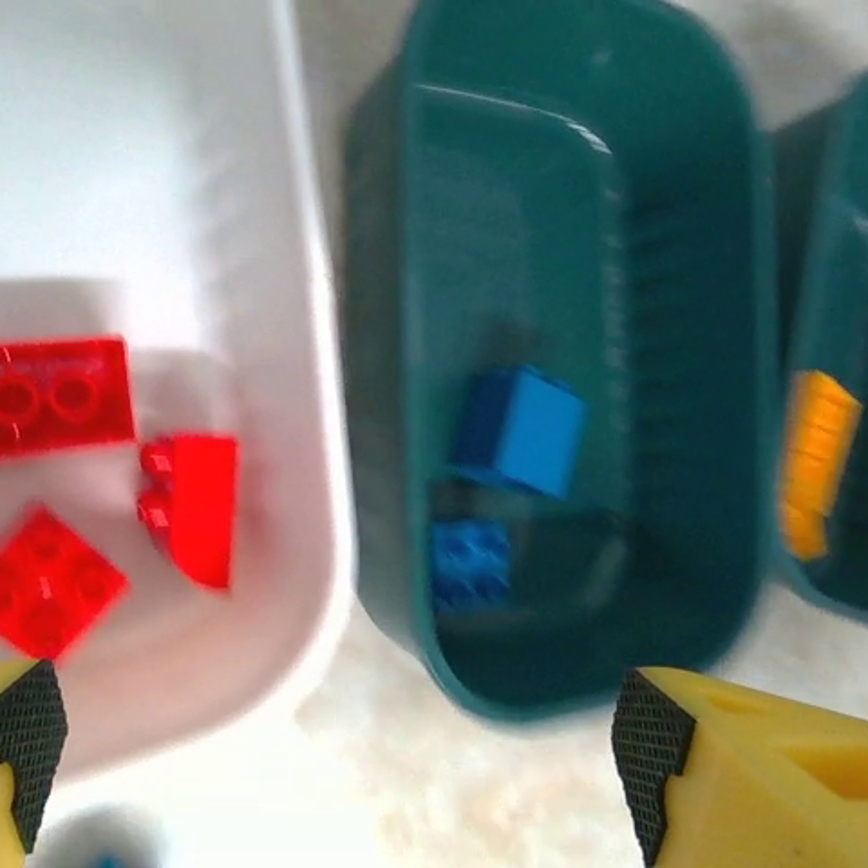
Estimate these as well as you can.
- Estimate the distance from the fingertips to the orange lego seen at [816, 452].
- ~35.6 cm
